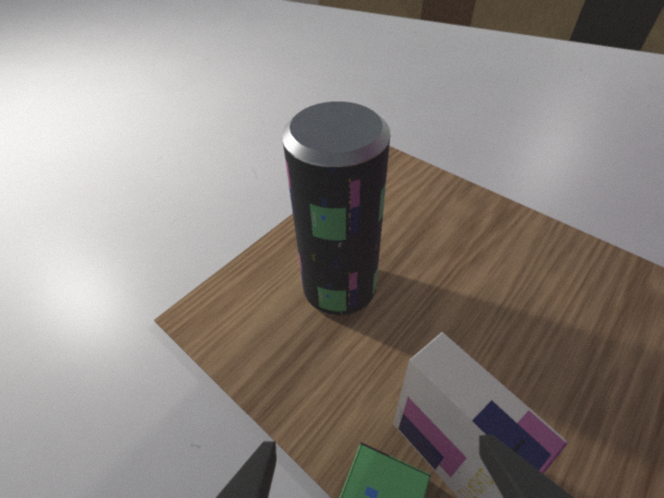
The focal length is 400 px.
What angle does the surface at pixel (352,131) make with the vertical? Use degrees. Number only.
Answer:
90
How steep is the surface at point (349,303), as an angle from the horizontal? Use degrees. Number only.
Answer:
90
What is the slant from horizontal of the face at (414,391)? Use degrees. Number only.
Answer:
90
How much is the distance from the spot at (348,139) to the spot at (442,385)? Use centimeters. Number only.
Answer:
11.4
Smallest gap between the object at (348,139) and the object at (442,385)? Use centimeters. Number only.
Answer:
6.9
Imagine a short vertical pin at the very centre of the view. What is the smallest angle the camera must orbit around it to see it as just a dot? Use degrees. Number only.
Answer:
41
